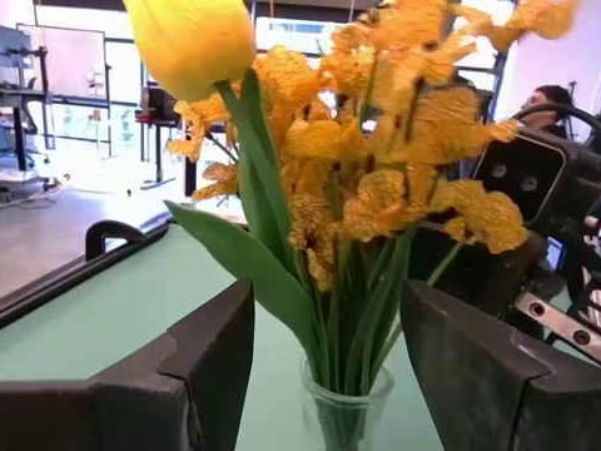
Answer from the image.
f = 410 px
**Depth of point (x=11, y=28) from the viewer?
1. 133.0 inches
2. 205.9 inches**
1. 133.0 inches

**distance from camera to point (x=160, y=281)?
1. 43.4 inches
2. 23.3 inches**
2. 23.3 inches

**In this picture, how far from the camera is point (x=283, y=211)?
1. 9.3 inches
2. 6.2 inches
3. 14.0 inches**
2. 6.2 inches

**What distance is point (x=40, y=252) from the camera at?
1. 106.7 inches
2. 209.1 inches
3. 27.8 inches
4. 54.5 inches**
1. 106.7 inches

**camera to point (x=582, y=214) distance pls
1. 5.2 inches
2. 8.4 inches**
2. 8.4 inches

**Give me the direct distance from point (x=287, y=347) to point (x=368, y=251).
1. 23.3 inches
2. 12.5 inches**
2. 12.5 inches

**Is point (x=287, y=347) located more distant from the camera compared to point (x=368, y=251)?
1. Yes
2. No**
1. Yes

